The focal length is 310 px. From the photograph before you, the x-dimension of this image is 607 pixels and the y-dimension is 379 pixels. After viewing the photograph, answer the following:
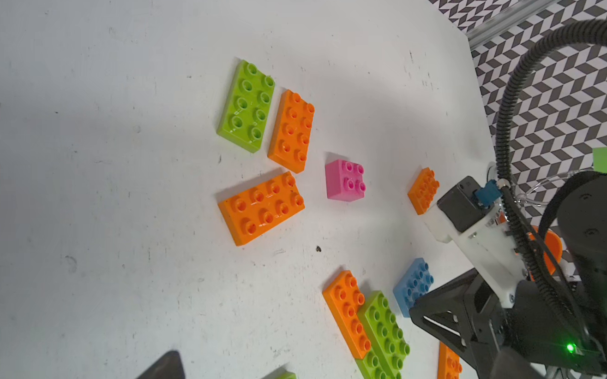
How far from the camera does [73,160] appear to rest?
6.83 inches

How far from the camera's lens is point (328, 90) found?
327mm

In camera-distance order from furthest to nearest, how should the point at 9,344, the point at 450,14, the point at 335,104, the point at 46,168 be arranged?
the point at 450,14
the point at 335,104
the point at 46,168
the point at 9,344

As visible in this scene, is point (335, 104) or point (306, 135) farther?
point (335, 104)

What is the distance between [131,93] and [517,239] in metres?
0.283

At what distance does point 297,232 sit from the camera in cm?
26.1

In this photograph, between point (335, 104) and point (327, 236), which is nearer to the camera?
point (327, 236)

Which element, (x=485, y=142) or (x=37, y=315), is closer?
(x=37, y=315)

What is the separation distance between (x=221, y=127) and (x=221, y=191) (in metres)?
0.043

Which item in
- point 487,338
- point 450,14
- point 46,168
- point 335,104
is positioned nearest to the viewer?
point 46,168

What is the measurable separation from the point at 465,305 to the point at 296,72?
24.5cm

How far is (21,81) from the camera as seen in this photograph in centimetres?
16.7

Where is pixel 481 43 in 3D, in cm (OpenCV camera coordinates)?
(44.5, -34.2, 73.7)

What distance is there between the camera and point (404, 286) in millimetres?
328

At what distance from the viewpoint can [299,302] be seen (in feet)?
0.811

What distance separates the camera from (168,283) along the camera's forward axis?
190mm

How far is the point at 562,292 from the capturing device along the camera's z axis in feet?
0.673

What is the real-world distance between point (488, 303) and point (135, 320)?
0.244m

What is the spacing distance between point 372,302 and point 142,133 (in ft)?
0.718

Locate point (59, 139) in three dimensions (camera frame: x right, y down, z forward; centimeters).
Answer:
(-12.7, -2.5, 17.1)

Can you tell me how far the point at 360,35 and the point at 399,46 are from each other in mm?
98

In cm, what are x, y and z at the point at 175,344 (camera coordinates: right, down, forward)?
(-7.3, 8.4, 18.6)

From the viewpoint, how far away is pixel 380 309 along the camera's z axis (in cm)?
28.0
